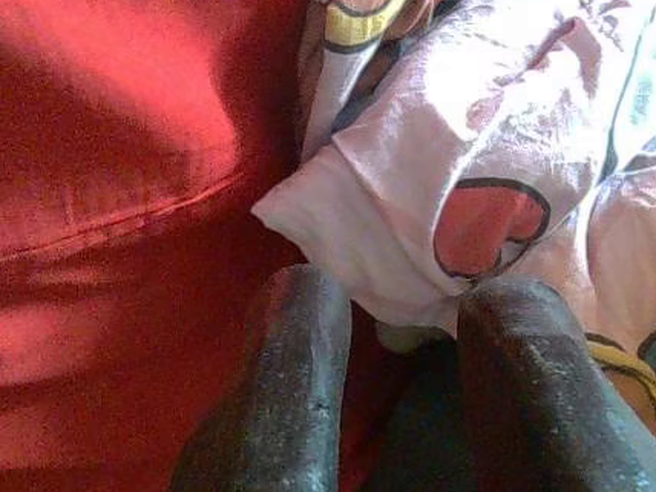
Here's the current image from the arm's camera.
measured depth of the surface at column 239, row 34 (inches) = 9.6
the surface at column 37, row 258 ↔ the surface at column 184, row 11 distance (inches) = 4.1
distant one of the surface at column 618, row 39, the surface at column 37, row 258 = surface at column 618, row 39
the surface at column 606, row 229 depth from viewpoint (inches) = 11.2
the surface at column 406, row 310 z-depth (inches) = 13.4
distant one of the surface at column 227, row 71, the surface at column 184, row 11 = surface at column 227, row 71
